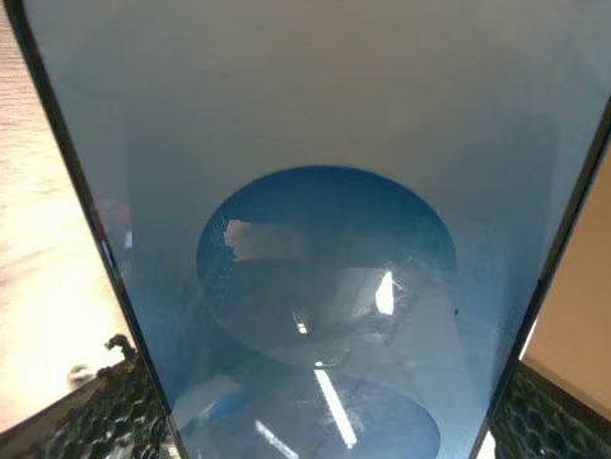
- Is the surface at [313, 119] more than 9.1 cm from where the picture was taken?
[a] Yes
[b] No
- [b] No
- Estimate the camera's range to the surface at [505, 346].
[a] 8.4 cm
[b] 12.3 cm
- [a] 8.4 cm
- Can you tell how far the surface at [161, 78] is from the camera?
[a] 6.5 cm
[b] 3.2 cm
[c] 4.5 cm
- [a] 6.5 cm
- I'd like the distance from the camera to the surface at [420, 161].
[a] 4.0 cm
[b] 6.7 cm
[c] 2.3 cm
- [b] 6.7 cm
